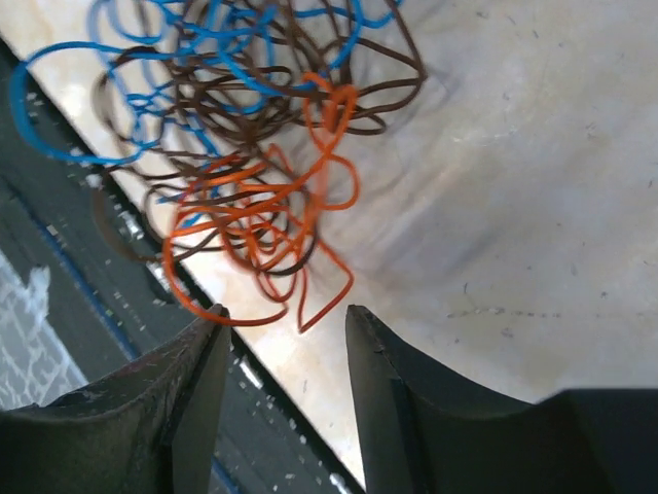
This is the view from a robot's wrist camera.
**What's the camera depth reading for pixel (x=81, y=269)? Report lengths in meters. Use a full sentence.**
From where the picture was taken, pixel (x=81, y=269) is about 0.242 m away.

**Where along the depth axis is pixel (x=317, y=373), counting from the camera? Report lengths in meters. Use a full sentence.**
The distance between the lens and pixel (x=317, y=373) is 0.181 m.

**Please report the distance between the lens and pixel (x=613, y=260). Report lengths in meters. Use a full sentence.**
Along the camera's viewing axis, pixel (x=613, y=260) is 0.121 m out.

